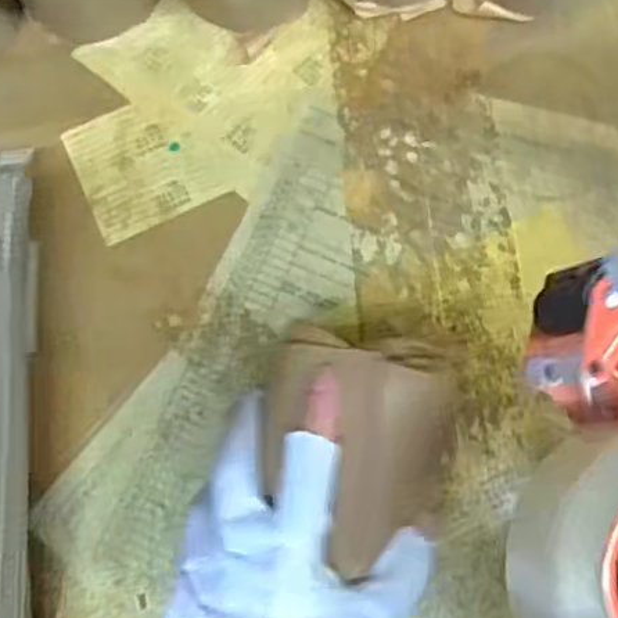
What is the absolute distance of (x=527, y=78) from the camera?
0.51 meters

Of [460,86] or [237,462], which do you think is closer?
[237,462]

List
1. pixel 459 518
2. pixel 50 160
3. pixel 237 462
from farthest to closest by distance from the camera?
1. pixel 50 160
2. pixel 459 518
3. pixel 237 462

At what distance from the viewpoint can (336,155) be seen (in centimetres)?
50.4

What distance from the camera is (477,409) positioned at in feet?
1.56

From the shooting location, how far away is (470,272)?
489mm

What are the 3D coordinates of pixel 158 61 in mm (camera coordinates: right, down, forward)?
(-95, -159, 533)

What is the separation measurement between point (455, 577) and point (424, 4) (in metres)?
0.35

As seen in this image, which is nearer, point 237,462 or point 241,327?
point 237,462

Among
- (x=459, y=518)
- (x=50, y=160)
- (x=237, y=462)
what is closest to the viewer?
(x=237, y=462)

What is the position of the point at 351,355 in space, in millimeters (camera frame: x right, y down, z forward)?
(21, 21, 393)

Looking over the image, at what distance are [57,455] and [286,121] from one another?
0.23 m

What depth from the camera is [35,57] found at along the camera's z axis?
0.55 meters

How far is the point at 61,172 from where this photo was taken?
20.68 inches

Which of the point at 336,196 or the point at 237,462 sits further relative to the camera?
the point at 336,196

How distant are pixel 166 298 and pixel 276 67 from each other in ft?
0.52

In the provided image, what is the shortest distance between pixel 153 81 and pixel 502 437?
1.010 ft

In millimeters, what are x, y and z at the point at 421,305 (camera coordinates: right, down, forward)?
(67, -3, 487)

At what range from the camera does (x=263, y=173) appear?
0.51 m

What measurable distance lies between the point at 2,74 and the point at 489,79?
31.5cm

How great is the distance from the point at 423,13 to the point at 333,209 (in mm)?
146

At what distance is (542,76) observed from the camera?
0.51 meters

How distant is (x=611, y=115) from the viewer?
0.50 meters
